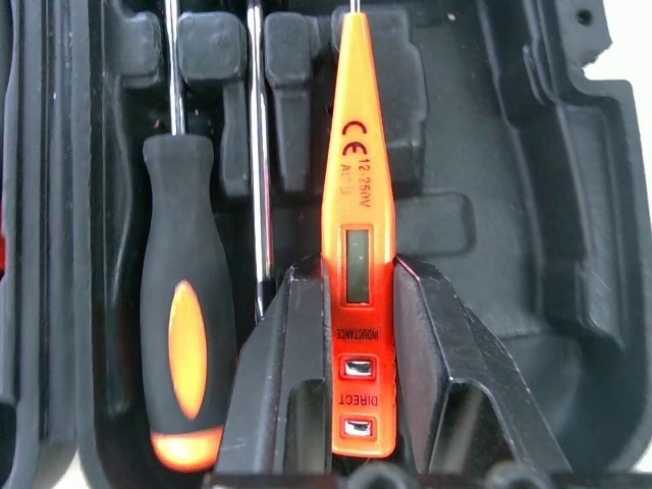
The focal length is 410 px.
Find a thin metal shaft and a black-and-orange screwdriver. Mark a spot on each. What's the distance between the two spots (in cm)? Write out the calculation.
Thin metal shaft: at (175, 82), depth ≈ 10.8 cm
Black-and-orange screwdriver: at (359, 226), depth ≈ 9.2 cm
Offset in the image plane ≈ 6.2 cm
Depth offset = 10.8 - 9.2 = 1.6 cm
Straight-line distance = √(offset in the image plane² + depth offset²) = √(6.2² + 1.6²) = 6.4 cm
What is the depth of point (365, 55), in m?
0.094
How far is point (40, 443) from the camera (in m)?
0.090
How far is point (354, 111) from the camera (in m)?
0.093
